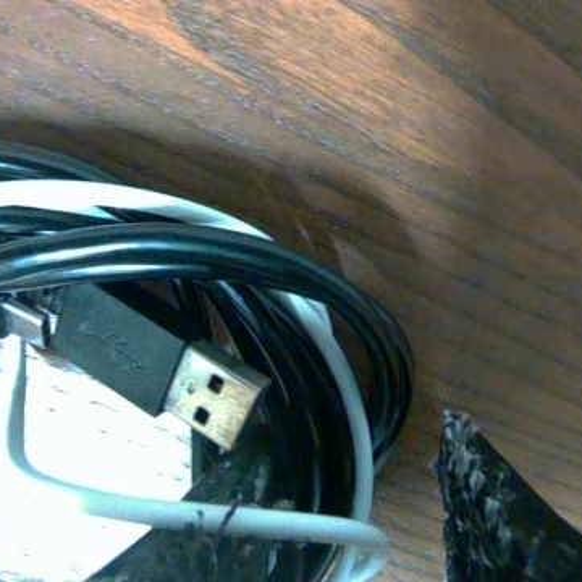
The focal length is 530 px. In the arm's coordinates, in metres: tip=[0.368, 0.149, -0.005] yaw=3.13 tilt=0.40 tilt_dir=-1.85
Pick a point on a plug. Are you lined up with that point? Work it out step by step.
Plug: at (194, 388)
Where the gripper would land: (341, 481)
Offset right in the picture ≈ -0.025 m
Offset up in the picture ≈ 0.019 m
Picture right, in the arm's axes = (cos(yaw), sin(yaw)) = (cos(3.13), sin(3.13)) = (-1.000, 0.012)
Picture up, in the arm's axes = (-sin(yaw), cos(yaw)) = (-0.012, -1.000)
Move = offset right × picture right + offset up × picture up = -0.025 × (-1.000, 0.012) + 0.019 × (-0.012, -1.000) = (0.025, -0.019) m
New position = tip + move = (0.368, 0.149) + (0.025, -0.019) = (0.393, 0.130) m
Length of the move = √(0.025² + (-0.019)²) = 0.031 m
Lined up (within 0.02 m)? 0.031 ≥ 0.02, so no
